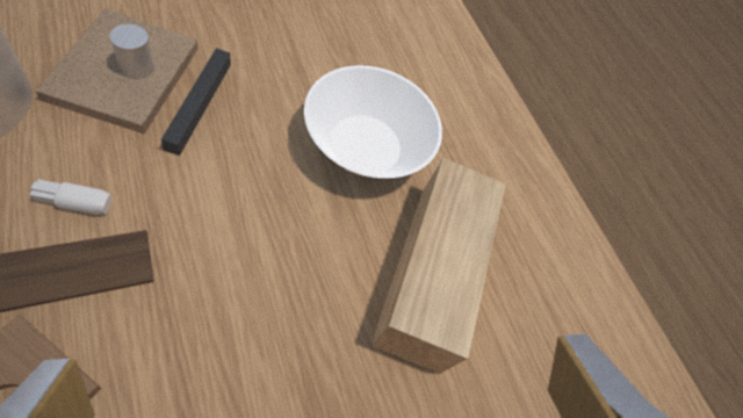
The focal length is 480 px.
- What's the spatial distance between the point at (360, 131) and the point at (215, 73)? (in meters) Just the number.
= 0.12
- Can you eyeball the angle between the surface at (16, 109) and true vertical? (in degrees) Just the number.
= 0
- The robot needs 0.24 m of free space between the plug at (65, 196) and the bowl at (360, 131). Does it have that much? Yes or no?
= no
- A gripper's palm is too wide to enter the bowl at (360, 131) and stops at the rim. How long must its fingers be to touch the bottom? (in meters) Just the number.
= 0.03
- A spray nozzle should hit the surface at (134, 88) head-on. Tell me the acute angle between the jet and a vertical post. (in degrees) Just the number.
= 0
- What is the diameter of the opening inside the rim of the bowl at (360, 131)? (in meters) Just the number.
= 0.10
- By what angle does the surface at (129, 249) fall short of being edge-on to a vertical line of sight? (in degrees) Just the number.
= 90
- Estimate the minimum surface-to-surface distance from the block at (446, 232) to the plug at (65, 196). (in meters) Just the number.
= 0.19
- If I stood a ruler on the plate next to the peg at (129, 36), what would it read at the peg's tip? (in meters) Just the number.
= 0.03
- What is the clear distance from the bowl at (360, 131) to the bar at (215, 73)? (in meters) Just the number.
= 0.08
